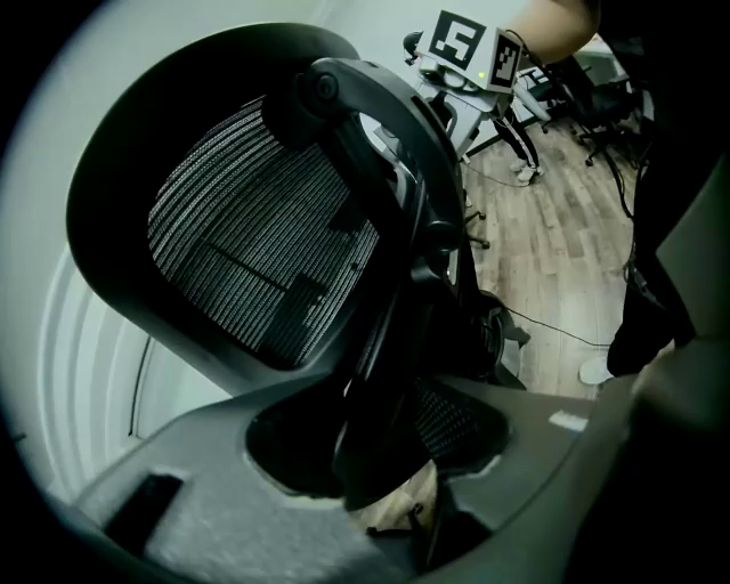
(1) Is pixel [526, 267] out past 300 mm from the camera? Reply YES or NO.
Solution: YES.
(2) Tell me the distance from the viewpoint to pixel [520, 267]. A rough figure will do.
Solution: 864 mm.
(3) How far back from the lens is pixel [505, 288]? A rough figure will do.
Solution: 898 mm.
